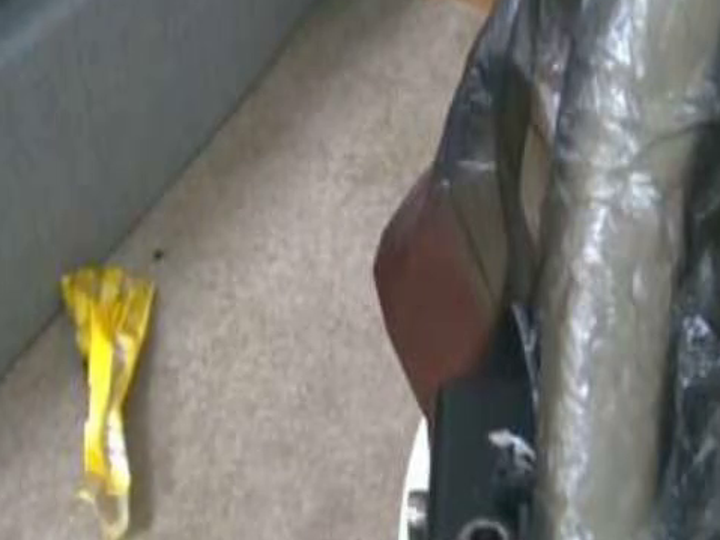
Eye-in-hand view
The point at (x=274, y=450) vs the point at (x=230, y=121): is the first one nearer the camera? yep
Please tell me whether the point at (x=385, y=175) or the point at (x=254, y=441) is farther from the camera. point at (x=385, y=175)
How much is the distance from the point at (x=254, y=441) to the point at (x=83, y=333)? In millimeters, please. 148
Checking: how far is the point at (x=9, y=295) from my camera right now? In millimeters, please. 565
